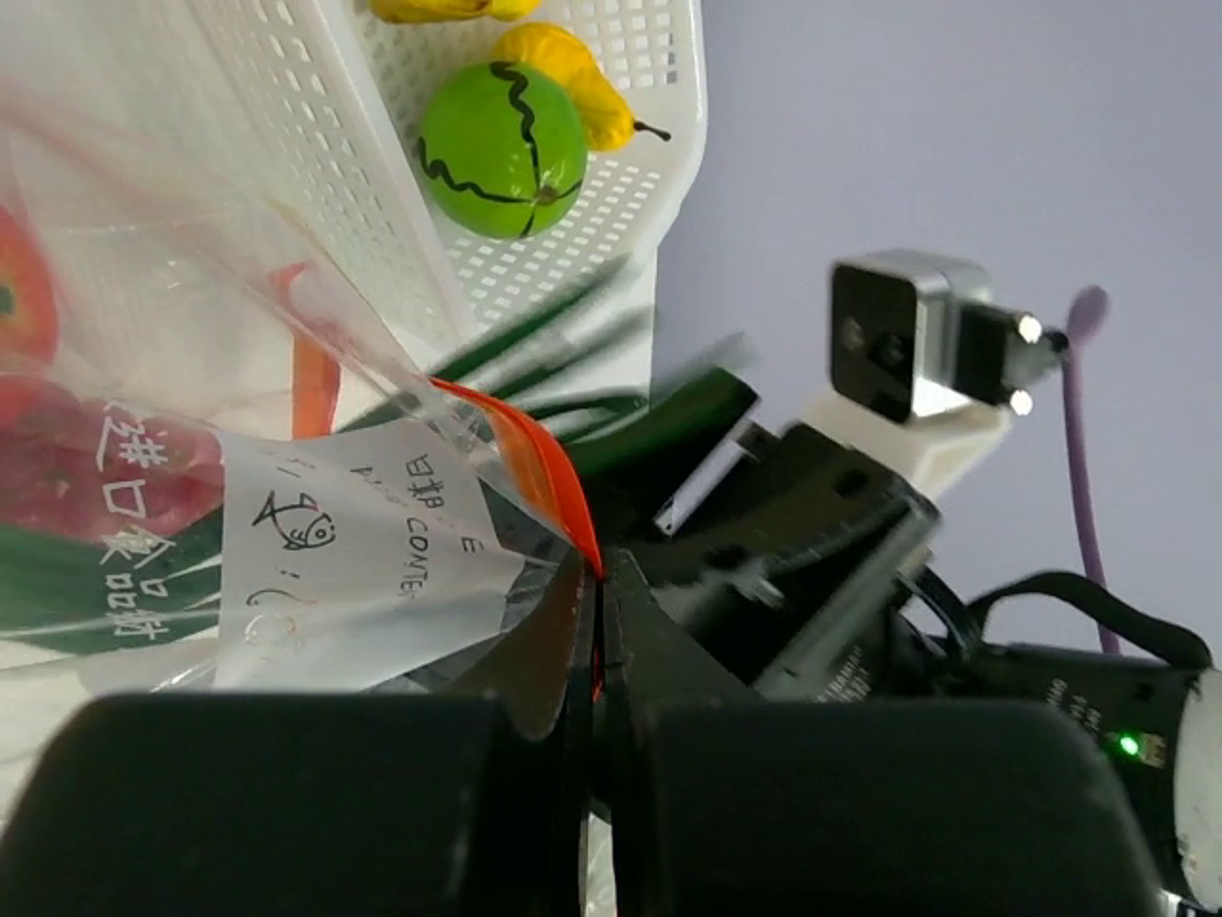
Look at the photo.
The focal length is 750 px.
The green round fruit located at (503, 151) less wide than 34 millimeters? no
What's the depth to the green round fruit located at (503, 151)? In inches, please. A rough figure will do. Looks like 13 inches.
